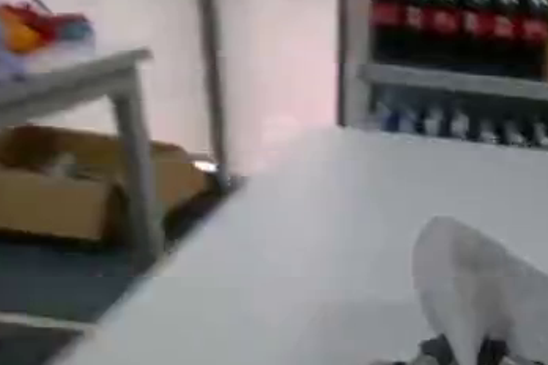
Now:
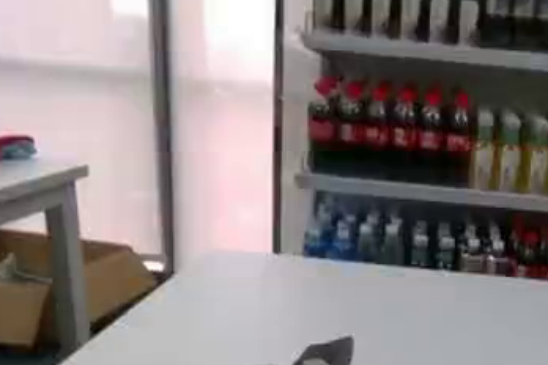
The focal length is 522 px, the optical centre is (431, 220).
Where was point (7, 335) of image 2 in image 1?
[73, 230]
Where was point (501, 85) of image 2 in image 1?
out of view
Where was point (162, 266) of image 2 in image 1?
[214, 166]
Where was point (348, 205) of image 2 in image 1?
[408, 101]
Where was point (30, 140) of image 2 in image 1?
[88, 22]
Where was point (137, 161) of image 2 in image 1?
[183, 56]
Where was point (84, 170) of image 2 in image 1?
[146, 53]
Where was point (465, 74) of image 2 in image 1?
out of view
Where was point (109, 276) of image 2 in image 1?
[164, 174]
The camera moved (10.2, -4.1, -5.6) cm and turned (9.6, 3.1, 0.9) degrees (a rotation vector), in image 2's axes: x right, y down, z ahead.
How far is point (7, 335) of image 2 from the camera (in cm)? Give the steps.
Match in image 1: (73, 230)
Lens distortion: too large to triangulate
Depth ≈ 169.0 cm
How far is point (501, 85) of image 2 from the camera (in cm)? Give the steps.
Match in image 1: out of view, so can't triangulate
Depth ≈ 163.4 cm
